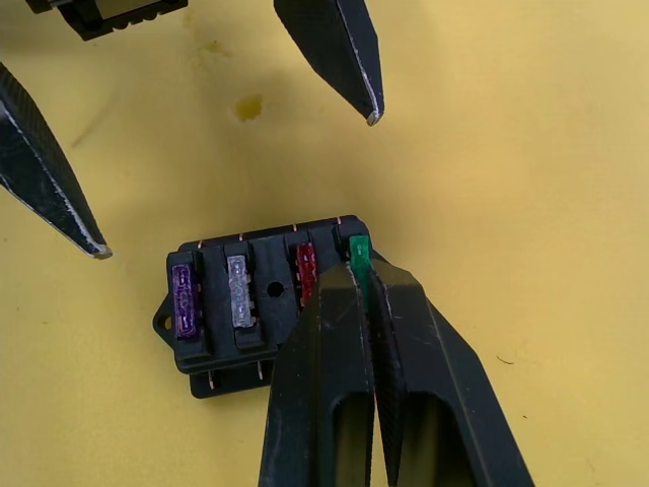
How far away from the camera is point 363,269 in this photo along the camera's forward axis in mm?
99

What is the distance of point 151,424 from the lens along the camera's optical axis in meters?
0.123

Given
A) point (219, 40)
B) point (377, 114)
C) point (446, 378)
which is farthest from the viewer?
point (219, 40)

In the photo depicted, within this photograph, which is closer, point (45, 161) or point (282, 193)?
point (45, 161)

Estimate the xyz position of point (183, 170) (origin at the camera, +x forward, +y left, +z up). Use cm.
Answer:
(15.0, 5.4, 2.6)

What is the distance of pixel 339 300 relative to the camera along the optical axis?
0.075 meters

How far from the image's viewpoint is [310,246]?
0.124 metres

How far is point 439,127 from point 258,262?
0.300ft

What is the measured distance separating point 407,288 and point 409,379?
22mm

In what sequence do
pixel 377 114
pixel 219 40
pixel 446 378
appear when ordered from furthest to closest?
pixel 219 40, pixel 377 114, pixel 446 378

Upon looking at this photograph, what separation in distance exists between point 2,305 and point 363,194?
0.130 meters

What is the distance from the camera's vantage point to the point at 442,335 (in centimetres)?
6.9

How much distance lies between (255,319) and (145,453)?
0.055 metres

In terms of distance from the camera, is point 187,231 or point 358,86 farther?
point 187,231

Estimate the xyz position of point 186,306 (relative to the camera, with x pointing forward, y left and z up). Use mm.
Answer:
(114, 40, -19)

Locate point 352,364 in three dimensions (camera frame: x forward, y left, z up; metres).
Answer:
(0.062, -0.004, -0.019)

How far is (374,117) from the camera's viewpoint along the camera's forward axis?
4.09 inches

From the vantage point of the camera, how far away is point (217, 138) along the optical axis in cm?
15.5

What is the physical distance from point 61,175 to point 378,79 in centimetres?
7.6

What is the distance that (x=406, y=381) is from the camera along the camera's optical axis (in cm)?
6.0

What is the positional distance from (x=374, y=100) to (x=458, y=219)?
6.5 cm

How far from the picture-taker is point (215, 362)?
0.115 metres
